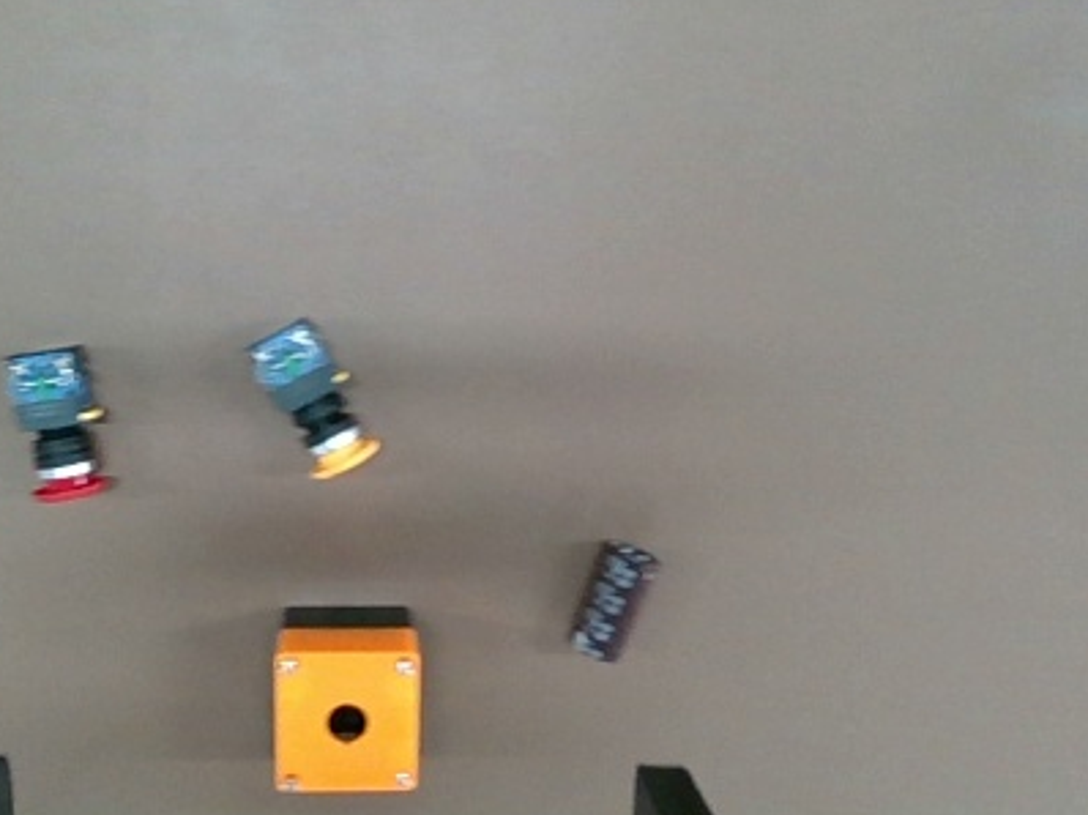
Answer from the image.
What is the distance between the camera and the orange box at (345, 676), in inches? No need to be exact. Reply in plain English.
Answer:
Looking through the camera, the orange box at (345, 676) is about 21 in away.
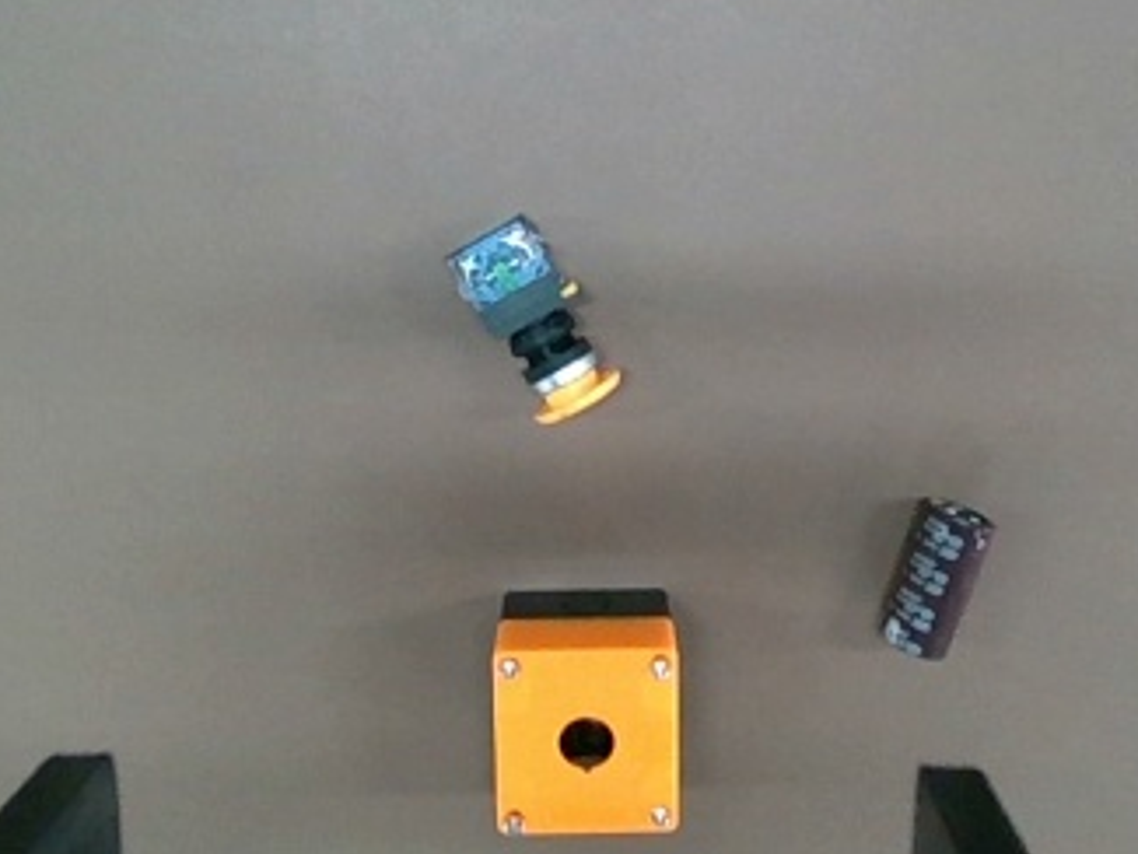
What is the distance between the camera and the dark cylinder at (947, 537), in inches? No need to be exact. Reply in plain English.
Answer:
Looking through the camera, the dark cylinder at (947, 537) is about 22 in away.
